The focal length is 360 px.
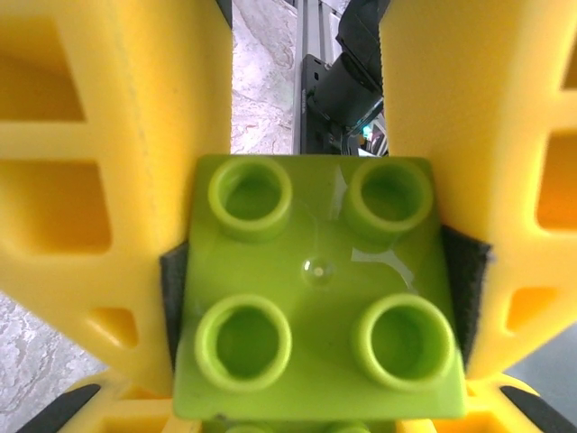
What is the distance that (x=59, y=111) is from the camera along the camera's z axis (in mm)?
31

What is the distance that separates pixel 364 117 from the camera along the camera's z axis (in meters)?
0.388

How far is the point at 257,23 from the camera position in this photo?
0.440 meters

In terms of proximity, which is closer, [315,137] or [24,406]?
[24,406]

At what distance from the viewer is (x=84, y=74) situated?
0.028 metres

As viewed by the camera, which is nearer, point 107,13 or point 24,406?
point 107,13

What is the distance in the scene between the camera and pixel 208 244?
0.138 feet

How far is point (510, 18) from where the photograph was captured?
29 mm

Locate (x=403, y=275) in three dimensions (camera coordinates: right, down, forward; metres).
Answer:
(0.013, 0.007, 0.041)

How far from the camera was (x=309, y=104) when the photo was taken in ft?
1.263

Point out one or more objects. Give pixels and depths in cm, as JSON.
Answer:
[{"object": "lime-green brick", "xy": [315, 299], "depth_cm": 4.0}]

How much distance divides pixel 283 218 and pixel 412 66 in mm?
33

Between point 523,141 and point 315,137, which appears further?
point 315,137

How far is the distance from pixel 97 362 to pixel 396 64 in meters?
0.188

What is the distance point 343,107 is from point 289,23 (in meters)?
0.206

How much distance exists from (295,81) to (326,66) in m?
0.067

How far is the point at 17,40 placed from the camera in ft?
0.095

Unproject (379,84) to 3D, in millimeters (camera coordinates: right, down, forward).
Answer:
(82, -125, 333)
